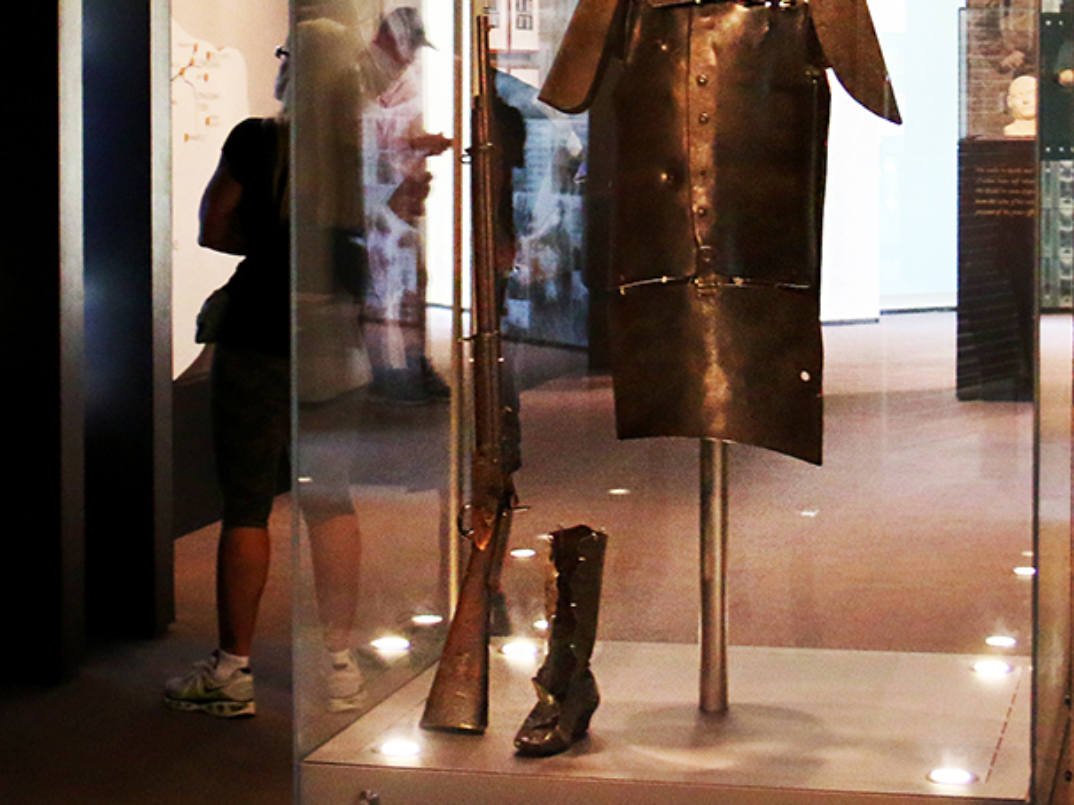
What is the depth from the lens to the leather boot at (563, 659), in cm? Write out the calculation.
Edge pixels: (589, 527), (549, 755)
Physical size across the view ~ 36.9 cm
Size in the image = sqrt((589 - 549)**2 + (755 - 527)**2) = 231 px
Focal length ~ 2180 px
Distance = focal length * physical size / size in the image = 2180 * 36.9 / 231 = 348.2 cm
